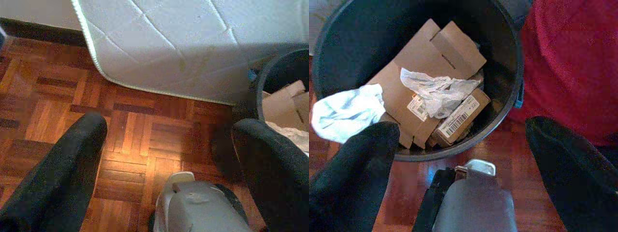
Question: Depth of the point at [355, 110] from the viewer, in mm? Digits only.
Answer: 297

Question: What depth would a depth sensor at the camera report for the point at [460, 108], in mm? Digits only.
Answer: 387

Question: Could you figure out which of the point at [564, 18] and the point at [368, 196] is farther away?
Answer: point at [564, 18]

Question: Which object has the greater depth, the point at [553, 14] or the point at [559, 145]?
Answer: point at [553, 14]

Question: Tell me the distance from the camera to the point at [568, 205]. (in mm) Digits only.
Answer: 71

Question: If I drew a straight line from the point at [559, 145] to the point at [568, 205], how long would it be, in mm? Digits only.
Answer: 23

